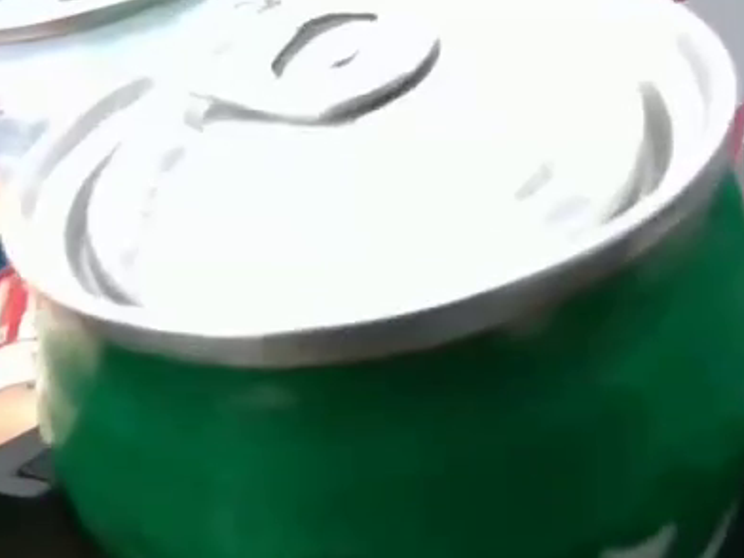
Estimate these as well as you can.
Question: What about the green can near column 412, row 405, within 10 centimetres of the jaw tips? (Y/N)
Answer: Y

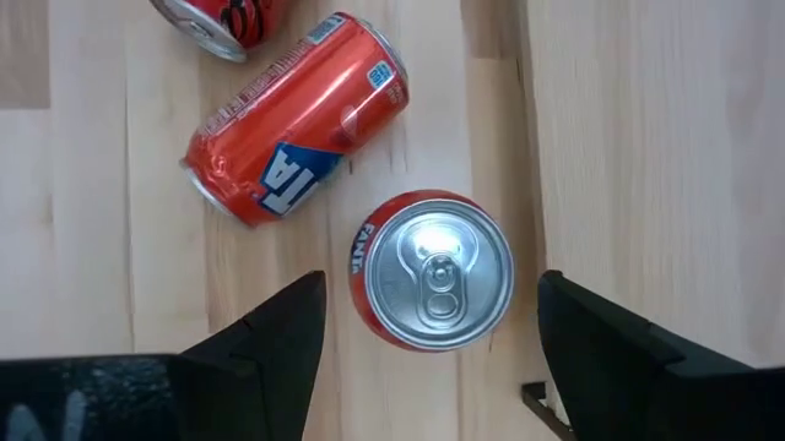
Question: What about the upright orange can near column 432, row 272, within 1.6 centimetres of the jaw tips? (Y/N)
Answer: N

